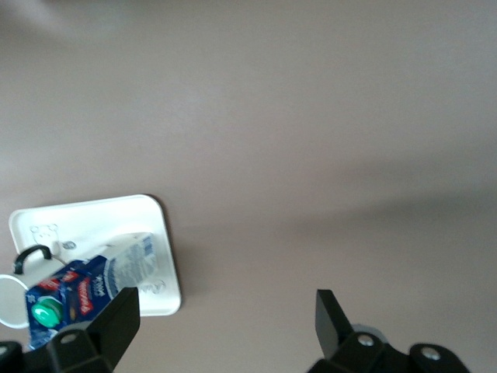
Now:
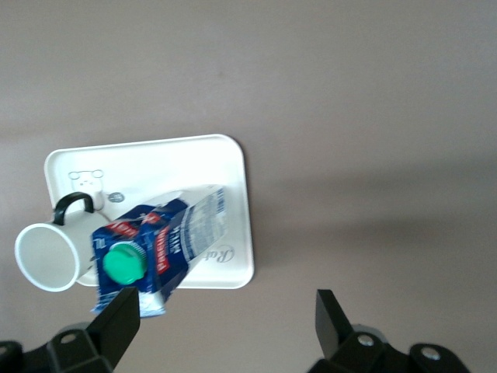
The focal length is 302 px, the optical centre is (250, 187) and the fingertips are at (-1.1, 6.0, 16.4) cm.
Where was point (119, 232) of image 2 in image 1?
[49, 288]
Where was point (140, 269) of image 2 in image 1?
[57, 317]
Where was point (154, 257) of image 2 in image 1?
[68, 307]
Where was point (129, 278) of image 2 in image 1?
[51, 324]
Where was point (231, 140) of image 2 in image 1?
[150, 198]
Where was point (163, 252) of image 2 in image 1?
[86, 298]
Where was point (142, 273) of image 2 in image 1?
[59, 320]
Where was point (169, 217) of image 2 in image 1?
[88, 272]
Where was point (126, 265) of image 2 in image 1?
[48, 314]
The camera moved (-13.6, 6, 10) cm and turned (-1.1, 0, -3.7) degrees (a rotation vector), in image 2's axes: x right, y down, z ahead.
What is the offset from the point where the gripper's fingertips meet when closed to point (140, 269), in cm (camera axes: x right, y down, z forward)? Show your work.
Same point in image 1: (57, 317)
Lens distortion: small
With the camera's turn undone = (57, 317) rotated by (1.1, 0, 3.7) degrees = (51, 298)
Parallax in x = 51 − 140 = -89 px
Pixels from centre = 51 − 250 = -199 px
Depth = (focal length × move right − pixels from centre × move ahead) / parallax = (302 × (-13.6) − (-199) × 10) / (-89) = (-4107.2 − (-1990)) / (-89) = -2117.2 / (-89) = 23.8 cm
Right of the camera = (x − centre x) × depth / focal length = (140 − 250) × 23.8 / 302 = -8.7 cm
Down from the camera = (y − centre y) × depth / focal length = (269 − 187) × 23.8 / 302 = 6.5 cm
From the fingertips = (right, down, depth) − fingertips = (-8.7, 6.5, 23.8) − (-1.1, 6.0, 16.4) = (-7.6, 0.5, 7.4) cm
Between the fingers? no
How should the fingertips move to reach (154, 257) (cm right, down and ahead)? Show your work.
Same point in image 1: (68, 307)
Lens distortion: small
With the camera's turn undone = (68, 307) rotated by (1.1, 0, 3.7) degrees = (62, 288)
Parallax in x = 62 − 154 = -92 px
Pixels from centre = 62 − 250 = -188 px
Depth = (focal length × move right − pixels from centre × move ahead) / parallax = (302 × (-13.6) − (-188) × 10) / (-92) = (-4107.2 − (-1880)) / (-92) = -2227.2 / (-92) = 24.2 cm
Right of the camera = (x − centre x) × depth / focal length = (154 − 250) × 24.2 / 302 = -7.7 cm
Down from the camera = (y − centre y) × depth / focal length = (257 − 187) × 24.2 / 302 = 5.6 cm
From the fingertips = (right, down, depth) − fingertips = (-7.7, 5.6, 24.2) − (-1.1, 6.0, 16.4) = (-6.6, -0.4, 7.8) cm
Between the fingers? no
